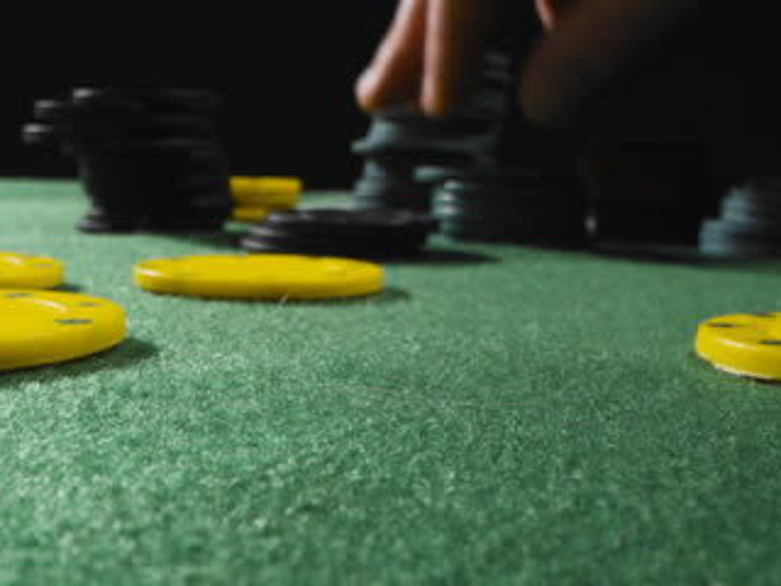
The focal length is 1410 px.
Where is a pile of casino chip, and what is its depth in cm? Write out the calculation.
Location: (142, 155)
Edges: (35, 111), (230, 196)
Apparent size = sqrt((230 - 35)^2 + (196 - 111)^2) = 213 px
Physical size: about 4.8 cm
Depth = focal length * physical size / apparent size = 1410 * 4.8 / 213 = 31.8 cm
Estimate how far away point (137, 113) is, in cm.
31.4
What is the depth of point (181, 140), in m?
0.33
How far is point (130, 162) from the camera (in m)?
0.32
